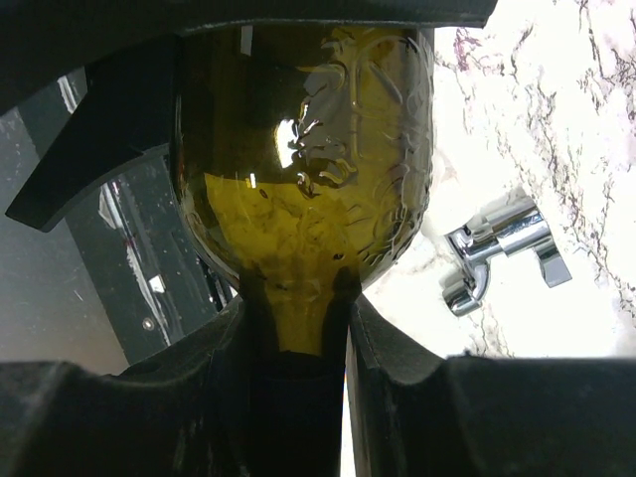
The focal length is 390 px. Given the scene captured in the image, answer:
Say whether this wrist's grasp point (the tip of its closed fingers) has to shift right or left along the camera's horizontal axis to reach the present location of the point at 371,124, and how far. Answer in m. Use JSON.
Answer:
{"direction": "right", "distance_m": 0.017}

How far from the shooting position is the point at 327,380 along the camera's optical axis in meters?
0.11

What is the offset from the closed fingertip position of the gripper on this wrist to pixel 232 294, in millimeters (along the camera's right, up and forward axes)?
(-71, -26, 187)

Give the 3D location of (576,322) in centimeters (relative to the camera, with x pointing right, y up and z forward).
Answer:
(17.6, -5.6, 26.6)

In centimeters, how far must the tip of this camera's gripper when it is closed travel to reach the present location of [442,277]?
16.2

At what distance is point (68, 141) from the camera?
0.395ft

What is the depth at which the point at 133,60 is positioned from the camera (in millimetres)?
129

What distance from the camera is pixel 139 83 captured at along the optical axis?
0.423 ft

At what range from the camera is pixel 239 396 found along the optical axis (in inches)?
3.33

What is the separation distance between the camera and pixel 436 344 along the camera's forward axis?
0.980 ft

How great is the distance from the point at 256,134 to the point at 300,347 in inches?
2.22

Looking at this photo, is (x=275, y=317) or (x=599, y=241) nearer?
(x=275, y=317)

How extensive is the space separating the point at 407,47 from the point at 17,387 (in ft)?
0.32

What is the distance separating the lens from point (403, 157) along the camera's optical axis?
0.09m

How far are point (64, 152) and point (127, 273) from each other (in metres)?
0.26

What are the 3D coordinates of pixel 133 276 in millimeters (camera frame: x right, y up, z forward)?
(-172, -33, 356)

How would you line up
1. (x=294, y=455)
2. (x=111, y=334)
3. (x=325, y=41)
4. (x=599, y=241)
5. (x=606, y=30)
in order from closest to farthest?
(x=325, y=41) → (x=294, y=455) → (x=606, y=30) → (x=599, y=241) → (x=111, y=334)

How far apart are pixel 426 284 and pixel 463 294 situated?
3.0cm

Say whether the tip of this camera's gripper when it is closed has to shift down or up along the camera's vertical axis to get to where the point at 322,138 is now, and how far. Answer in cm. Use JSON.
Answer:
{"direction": "up", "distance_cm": 4.2}

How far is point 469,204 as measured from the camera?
23.2cm

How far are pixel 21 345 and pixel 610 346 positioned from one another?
562 millimetres

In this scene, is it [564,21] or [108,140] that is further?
[564,21]

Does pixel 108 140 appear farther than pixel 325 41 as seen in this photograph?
Yes

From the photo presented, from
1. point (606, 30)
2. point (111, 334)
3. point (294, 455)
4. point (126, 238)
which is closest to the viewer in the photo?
point (294, 455)

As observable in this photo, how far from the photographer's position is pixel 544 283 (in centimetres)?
26.4

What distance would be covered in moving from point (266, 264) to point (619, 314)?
0.27m

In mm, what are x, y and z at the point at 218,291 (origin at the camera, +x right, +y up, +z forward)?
(-90, -44, 341)
